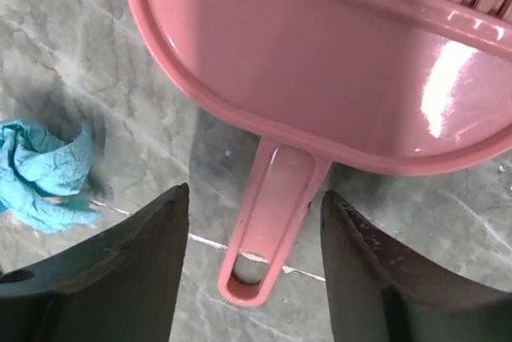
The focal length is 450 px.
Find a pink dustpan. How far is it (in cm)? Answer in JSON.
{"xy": [377, 79], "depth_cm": 11.7}
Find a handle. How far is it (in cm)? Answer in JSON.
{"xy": [287, 177], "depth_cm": 14.3}
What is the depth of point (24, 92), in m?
0.150
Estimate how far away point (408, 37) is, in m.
0.110
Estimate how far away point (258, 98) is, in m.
0.126
